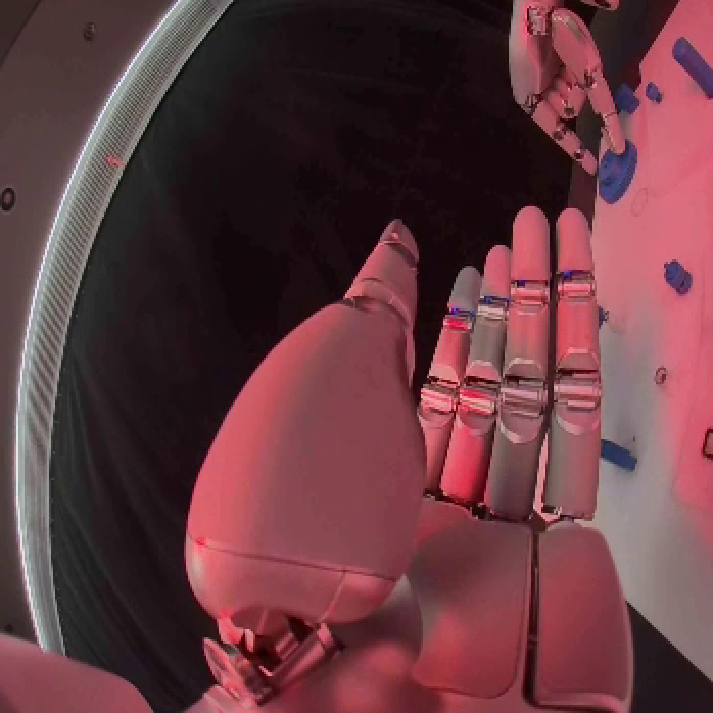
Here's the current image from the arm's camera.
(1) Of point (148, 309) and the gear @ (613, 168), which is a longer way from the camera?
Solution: point (148, 309)
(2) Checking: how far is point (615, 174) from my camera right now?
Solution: approximately 181 millimeters
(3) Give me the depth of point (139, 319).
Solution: approximately 713 millimeters
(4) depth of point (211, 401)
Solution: approximately 659 millimeters
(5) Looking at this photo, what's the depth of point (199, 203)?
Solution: approximately 715 millimeters
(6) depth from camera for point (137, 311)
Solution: approximately 718 millimeters
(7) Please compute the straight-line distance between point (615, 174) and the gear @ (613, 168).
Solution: approximately 8 millimeters
